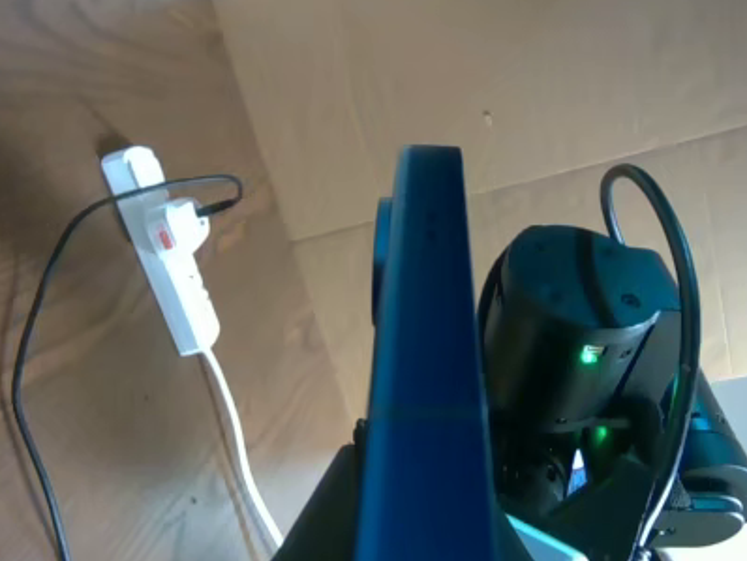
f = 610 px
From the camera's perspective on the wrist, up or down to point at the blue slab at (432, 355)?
Up
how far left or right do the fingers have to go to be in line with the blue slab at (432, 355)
Right: 0.4 cm
